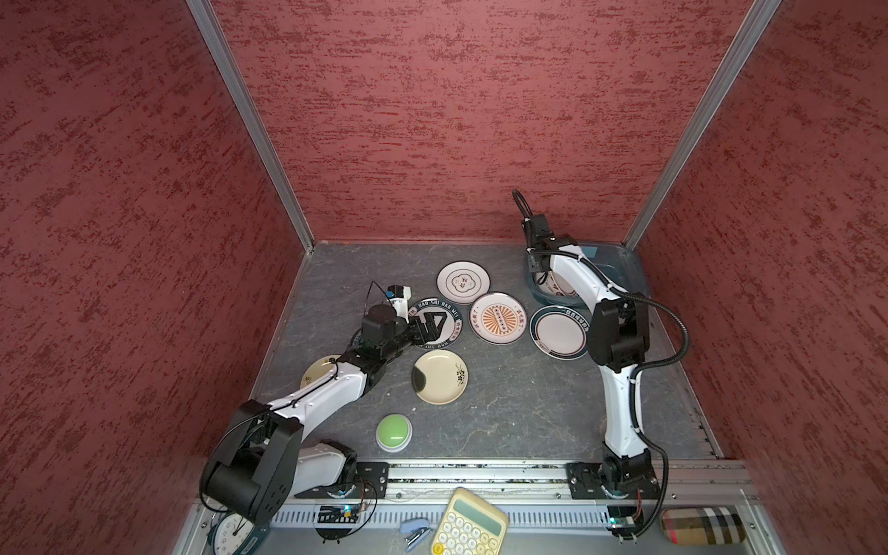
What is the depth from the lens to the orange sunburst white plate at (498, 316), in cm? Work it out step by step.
Real size ≈ 17.8 cm
Opposite edges: (469, 316), (527, 316)
Apparent size = 527 − 469 = 58 px
Focal length ≈ 330 px
Depth = focal length × real size / apparent size = 330 × 17.8 / 58 = 101.3 cm
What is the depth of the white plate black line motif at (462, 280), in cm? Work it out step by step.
Real size ≈ 16.7 cm
Opposite edges: (445, 263), (478, 297)
Apparent size = √((478 − 445)² + (297 − 263)²) = 47 px
Depth = focal length × real size / apparent size = 330 × 16.7 / 47 = 117.3 cm
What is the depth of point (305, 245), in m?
1.260
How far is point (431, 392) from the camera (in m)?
0.870
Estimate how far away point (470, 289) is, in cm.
110.5
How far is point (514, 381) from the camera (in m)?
0.914
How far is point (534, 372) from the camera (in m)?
0.929
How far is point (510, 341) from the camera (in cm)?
97.2
